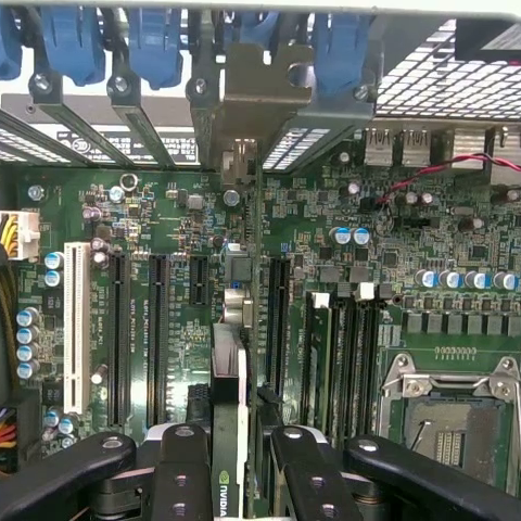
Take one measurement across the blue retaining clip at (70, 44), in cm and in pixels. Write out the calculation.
True size ≈ 1.3 cm
Edge pixels: (45, 49), (101, 39)
Apparent size = √((101 − 45)² + (49 − 39)²) = 57 px
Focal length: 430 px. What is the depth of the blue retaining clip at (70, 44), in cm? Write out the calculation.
Depth = focal length × true size ÷ apparent size = 430 × 1.3 ÷ 57 = 9.8 cm
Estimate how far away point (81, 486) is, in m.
0.087
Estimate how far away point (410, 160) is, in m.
0.202
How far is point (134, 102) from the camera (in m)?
0.111
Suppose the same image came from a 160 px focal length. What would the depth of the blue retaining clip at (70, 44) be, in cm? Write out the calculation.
Depth = focal length × true size ÷ apparent size = 160 × 1.3 ÷ 57 = 3.6 cm
